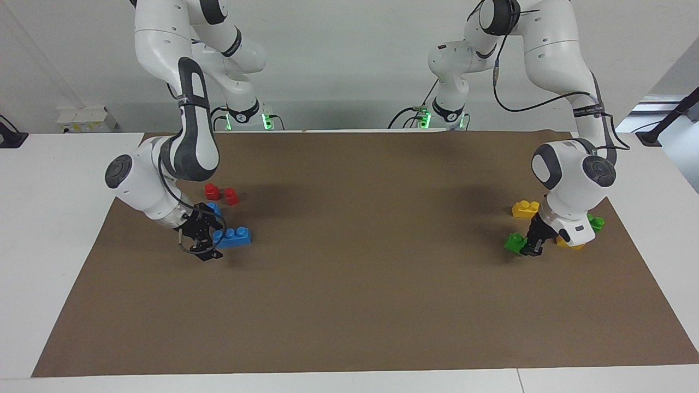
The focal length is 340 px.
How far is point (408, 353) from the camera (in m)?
0.81
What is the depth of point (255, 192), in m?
1.08
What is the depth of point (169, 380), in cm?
76.5
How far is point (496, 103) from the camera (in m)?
1.97
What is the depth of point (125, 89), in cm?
177.1
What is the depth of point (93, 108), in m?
1.84
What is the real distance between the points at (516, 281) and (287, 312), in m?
0.62
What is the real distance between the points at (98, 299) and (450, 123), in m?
1.29
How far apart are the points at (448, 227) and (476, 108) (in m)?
1.25
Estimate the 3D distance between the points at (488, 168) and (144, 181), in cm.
100.6
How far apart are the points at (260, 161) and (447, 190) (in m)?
0.64
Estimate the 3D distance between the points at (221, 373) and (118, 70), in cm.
163.1
